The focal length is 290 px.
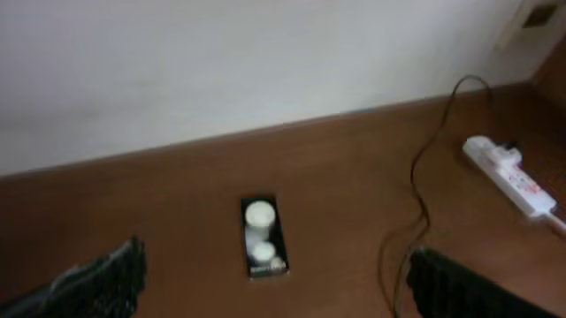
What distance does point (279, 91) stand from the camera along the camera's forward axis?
649mm

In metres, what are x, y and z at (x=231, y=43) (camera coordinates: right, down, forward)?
(-0.097, -0.216, 0.534)

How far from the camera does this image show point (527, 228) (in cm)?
55.6

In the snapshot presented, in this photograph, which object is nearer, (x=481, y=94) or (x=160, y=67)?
(x=160, y=67)

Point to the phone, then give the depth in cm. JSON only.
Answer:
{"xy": [263, 237], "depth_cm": 52.2}

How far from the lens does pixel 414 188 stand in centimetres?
61.0

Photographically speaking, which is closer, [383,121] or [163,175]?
[163,175]

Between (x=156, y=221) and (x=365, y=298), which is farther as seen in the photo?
(x=156, y=221)

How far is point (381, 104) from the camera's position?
786 mm

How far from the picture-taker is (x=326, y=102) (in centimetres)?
71.7

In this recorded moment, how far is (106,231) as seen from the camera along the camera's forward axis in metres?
0.520

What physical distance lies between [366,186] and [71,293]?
1.938ft

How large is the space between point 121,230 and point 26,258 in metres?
0.150

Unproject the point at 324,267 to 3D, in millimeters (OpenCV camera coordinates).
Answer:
(70, 186, 494)

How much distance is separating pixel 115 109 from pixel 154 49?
15.2cm

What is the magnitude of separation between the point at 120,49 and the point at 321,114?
462mm

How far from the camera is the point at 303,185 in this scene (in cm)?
60.5

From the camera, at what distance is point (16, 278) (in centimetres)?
46.2
